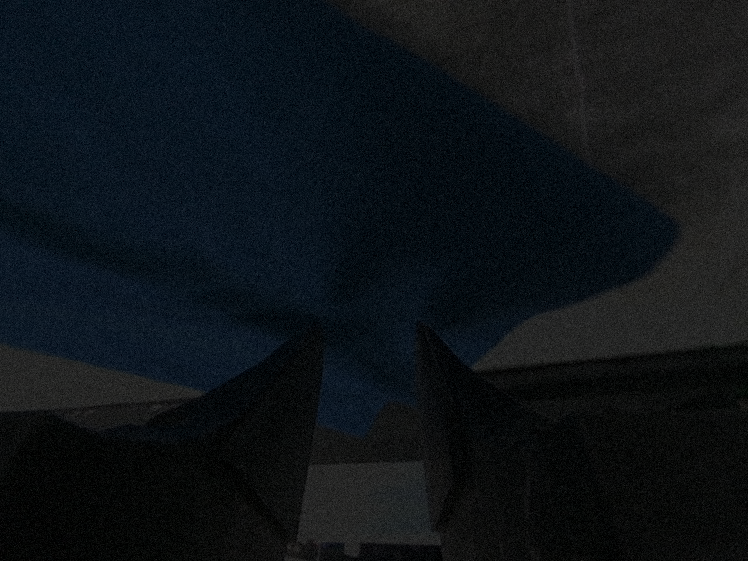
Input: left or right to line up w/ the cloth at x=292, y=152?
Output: left
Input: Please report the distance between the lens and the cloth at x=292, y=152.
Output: 10.9cm
